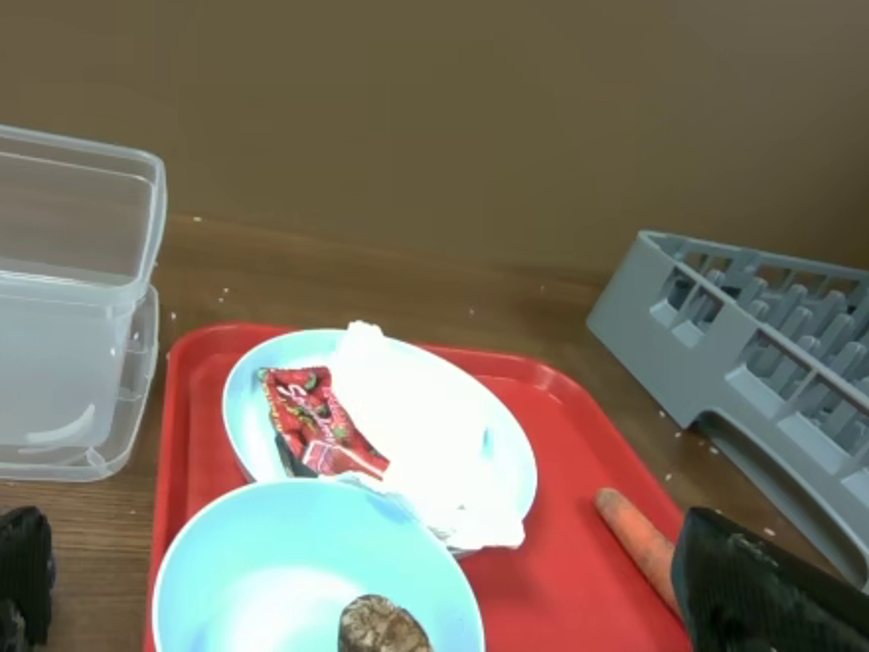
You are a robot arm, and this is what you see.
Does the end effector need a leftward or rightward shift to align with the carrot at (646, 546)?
I'd say right.

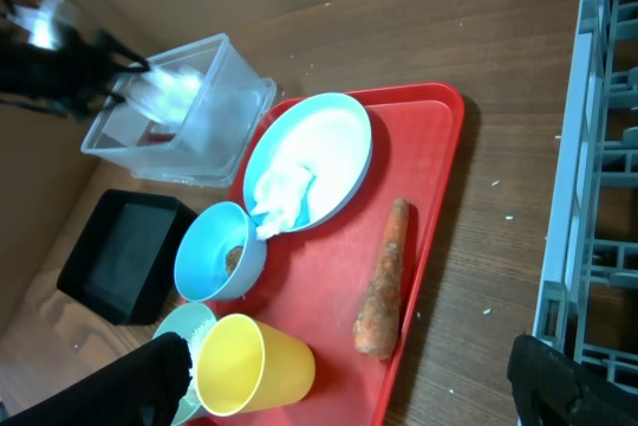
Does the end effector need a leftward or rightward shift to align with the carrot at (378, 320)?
I'd say right.

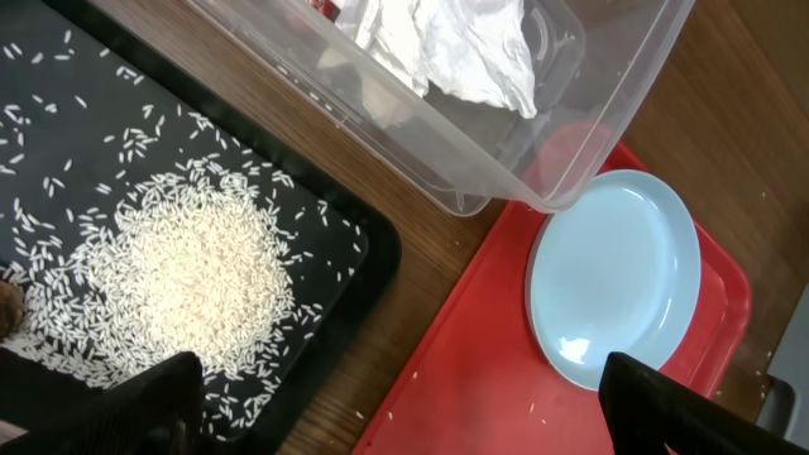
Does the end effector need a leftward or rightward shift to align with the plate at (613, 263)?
I'd say right.

